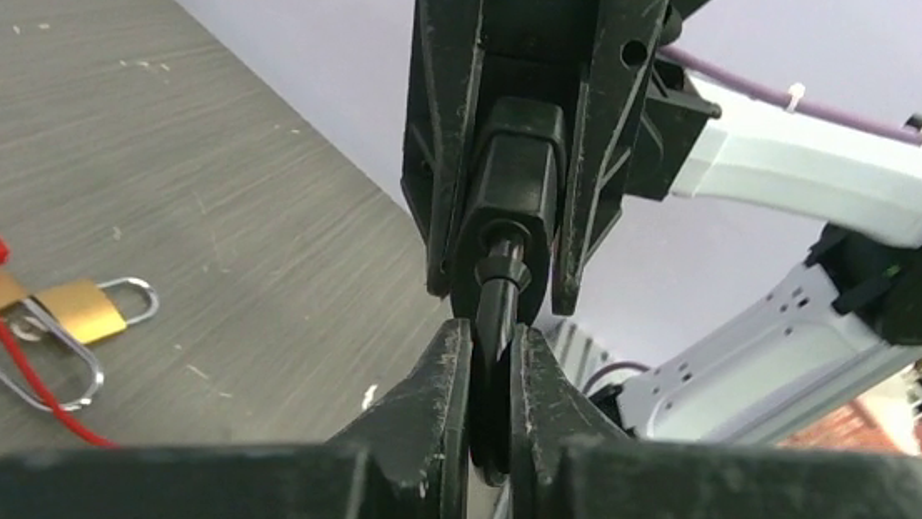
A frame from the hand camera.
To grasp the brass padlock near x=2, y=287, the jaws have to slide left.
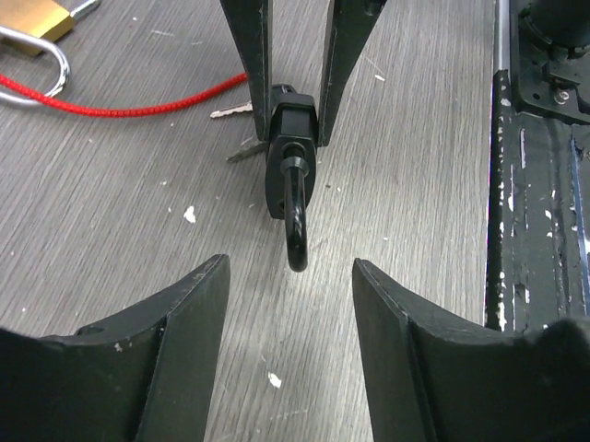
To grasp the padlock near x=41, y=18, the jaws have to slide left.
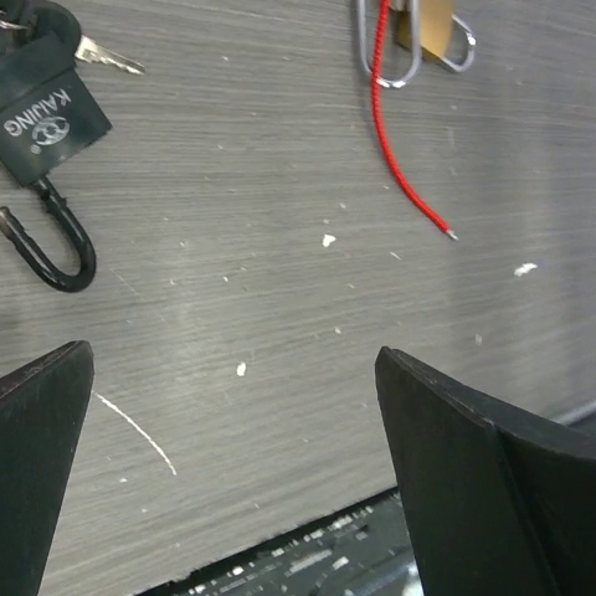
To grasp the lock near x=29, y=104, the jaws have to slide left.
